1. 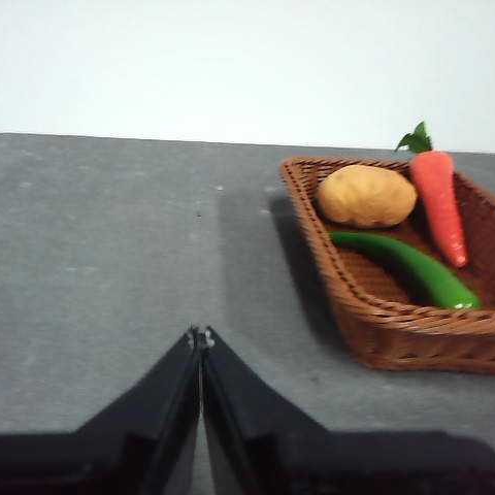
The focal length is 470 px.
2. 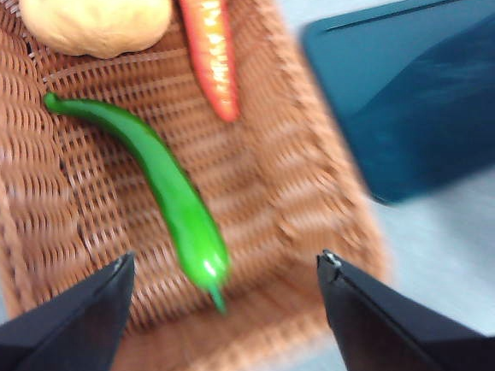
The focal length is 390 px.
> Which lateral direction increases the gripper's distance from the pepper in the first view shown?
left
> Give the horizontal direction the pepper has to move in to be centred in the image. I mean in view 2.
right
